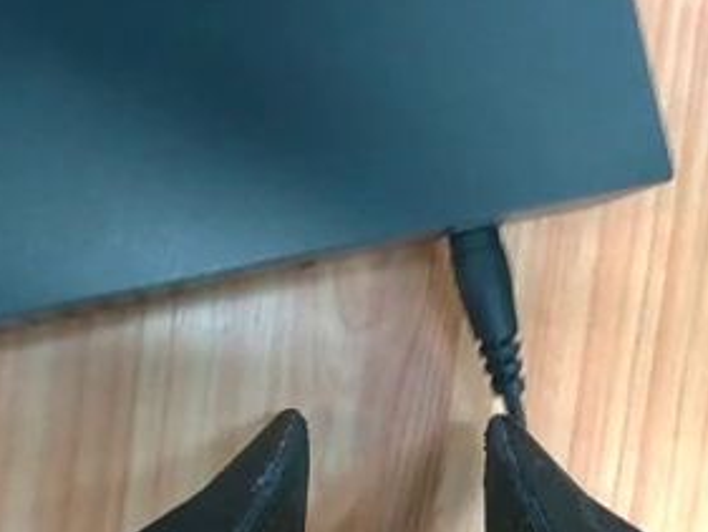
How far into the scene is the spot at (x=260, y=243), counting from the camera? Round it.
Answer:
0.13m
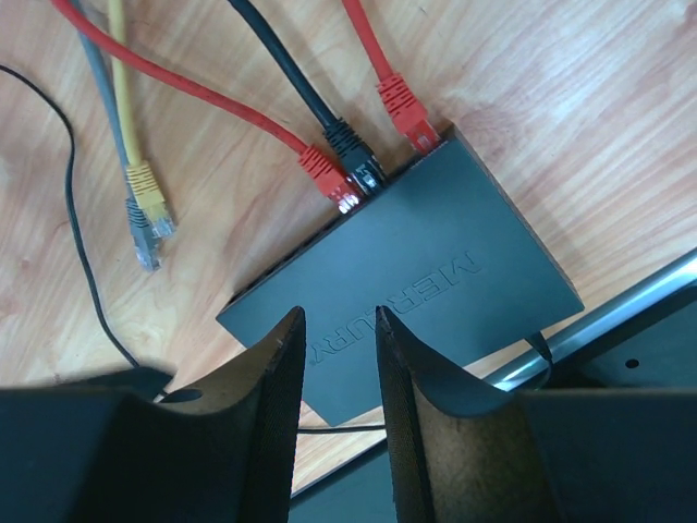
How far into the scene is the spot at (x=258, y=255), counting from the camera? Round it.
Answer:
0.24m
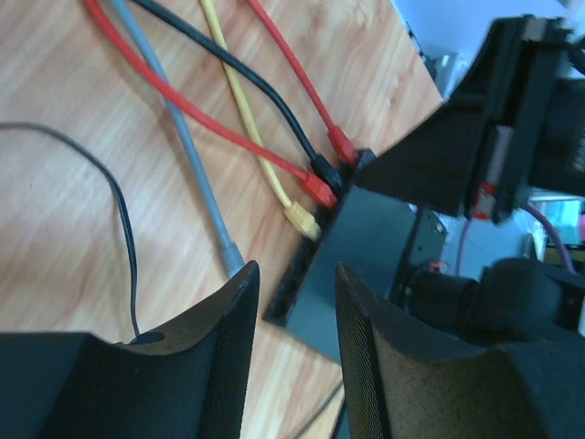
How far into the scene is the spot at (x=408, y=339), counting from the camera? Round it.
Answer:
0.08m
